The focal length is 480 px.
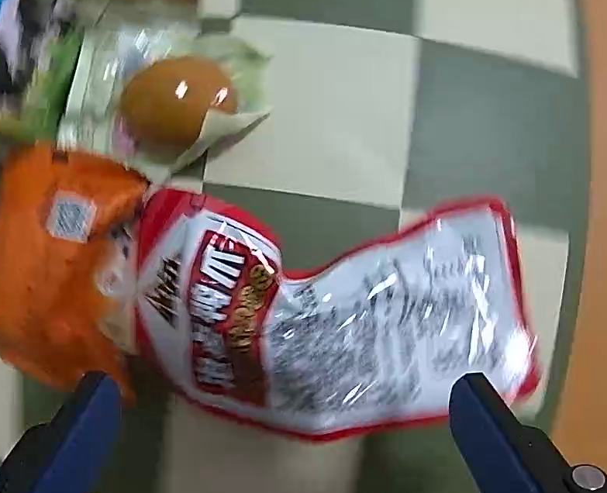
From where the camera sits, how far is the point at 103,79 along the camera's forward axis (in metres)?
0.18

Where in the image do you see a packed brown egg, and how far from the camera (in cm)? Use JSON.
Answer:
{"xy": [179, 99], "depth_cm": 16.7}

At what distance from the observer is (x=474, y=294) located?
0.535 ft

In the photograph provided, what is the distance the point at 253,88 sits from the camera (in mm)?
174

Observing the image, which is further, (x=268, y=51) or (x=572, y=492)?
(x=268, y=51)

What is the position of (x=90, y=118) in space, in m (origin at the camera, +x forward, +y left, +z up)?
(0.178, 0.087, 0.053)

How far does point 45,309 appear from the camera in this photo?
161 millimetres

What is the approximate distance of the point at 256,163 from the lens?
0.17 meters

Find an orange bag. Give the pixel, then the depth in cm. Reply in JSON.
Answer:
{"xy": [55, 266], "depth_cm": 16.0}

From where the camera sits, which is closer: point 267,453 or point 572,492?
point 572,492

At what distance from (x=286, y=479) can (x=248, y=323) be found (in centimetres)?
6.8

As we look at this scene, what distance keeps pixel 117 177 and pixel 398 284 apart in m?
0.11

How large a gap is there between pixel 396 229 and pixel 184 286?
0.08 m

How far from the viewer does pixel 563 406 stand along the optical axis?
0.534 ft

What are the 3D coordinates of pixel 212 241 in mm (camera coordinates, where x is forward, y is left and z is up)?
(153, 29, 2)

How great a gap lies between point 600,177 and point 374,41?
4.13 inches

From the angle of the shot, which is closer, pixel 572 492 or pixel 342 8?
pixel 572 492

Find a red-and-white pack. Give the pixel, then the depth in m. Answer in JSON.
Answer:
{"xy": [334, 328], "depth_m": 0.160}

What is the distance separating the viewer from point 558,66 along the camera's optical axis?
166mm

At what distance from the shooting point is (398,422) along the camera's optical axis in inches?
6.37
